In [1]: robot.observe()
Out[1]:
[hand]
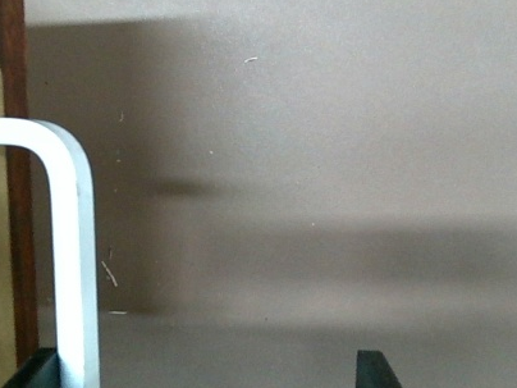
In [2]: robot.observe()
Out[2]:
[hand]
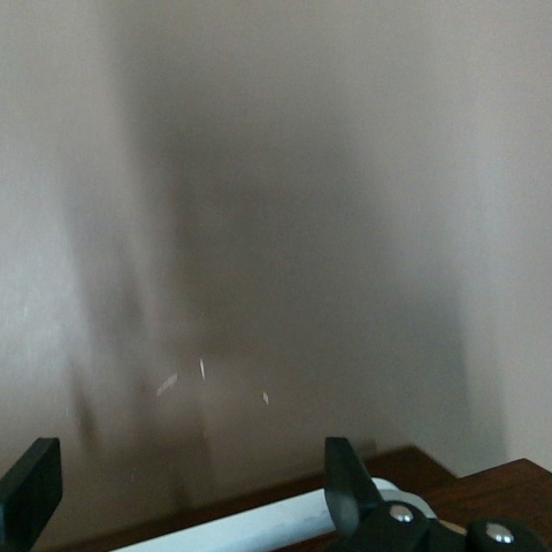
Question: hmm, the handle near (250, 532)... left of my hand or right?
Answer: right

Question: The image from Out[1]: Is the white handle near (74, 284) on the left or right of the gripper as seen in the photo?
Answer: Left!

